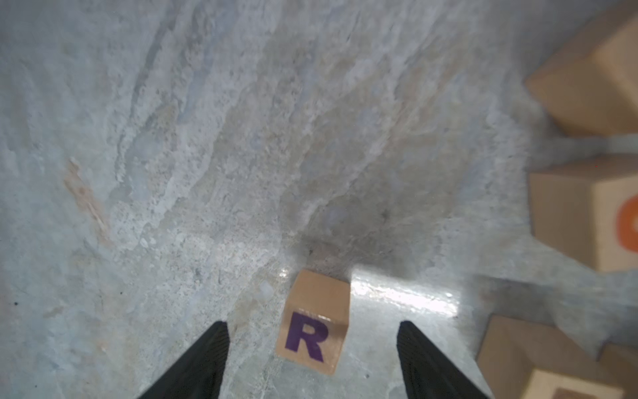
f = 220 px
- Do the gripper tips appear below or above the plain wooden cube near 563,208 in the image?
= below
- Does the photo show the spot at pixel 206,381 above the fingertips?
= no
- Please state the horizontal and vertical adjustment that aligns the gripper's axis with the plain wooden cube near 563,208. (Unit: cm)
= right 9.1; up 5.0
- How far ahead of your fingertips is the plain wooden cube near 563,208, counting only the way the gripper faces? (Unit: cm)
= 0.9
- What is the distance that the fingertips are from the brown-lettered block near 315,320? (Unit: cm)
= 0.4
